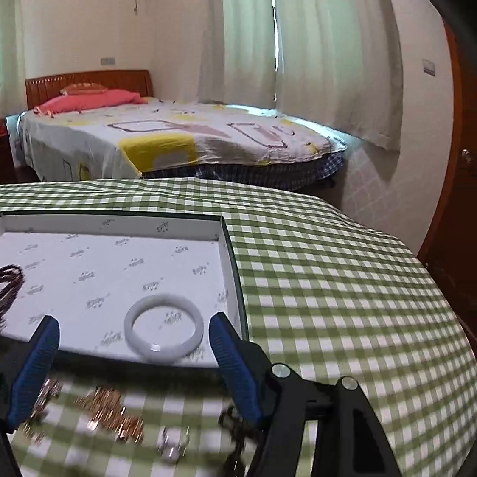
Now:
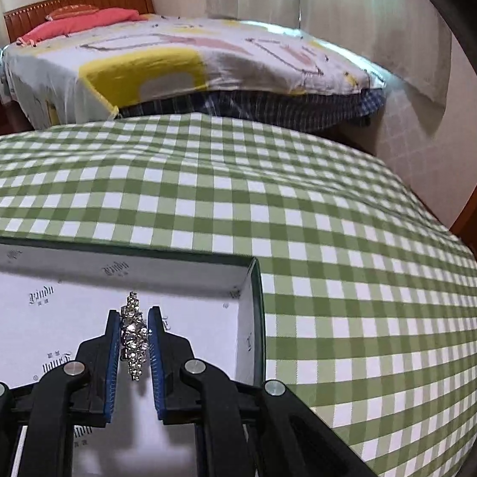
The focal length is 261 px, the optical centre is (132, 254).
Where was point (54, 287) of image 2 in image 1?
[128, 239]
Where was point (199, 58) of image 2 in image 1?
[193, 141]
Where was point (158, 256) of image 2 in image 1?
[182, 217]
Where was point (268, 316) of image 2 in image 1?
[233, 248]
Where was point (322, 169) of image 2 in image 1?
[269, 203]
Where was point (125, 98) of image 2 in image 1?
[145, 166]
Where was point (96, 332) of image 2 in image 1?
[154, 251]
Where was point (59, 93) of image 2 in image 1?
[97, 159]
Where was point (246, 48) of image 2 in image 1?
[227, 131]
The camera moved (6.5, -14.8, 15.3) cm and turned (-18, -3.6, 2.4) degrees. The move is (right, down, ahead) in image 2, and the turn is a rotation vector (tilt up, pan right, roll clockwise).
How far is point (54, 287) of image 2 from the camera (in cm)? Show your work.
In image 1: (128, 239)
Lens distortion: small
With the camera's turn undone = (128, 239) rotated by (18, 3.6, -2.4) degrees = (142, 152)
Shift in y = 152 - 287 = -135 px
Pixels from centre = 152 - 254 = -102 px
Depth = (focal length * move down - pixels from centre * move ahead) / shift = (261 * (-14.8) - (-102) * 15.3) / (-135) = (-3862.8 - (-1560.6)) / (-135) = -2302.2 / (-135) = 17.1 cm
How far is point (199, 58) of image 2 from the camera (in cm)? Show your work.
In image 1: (193, 141)
Lens distortion: too large to triangulate
Depth by eye: about 34.1 cm
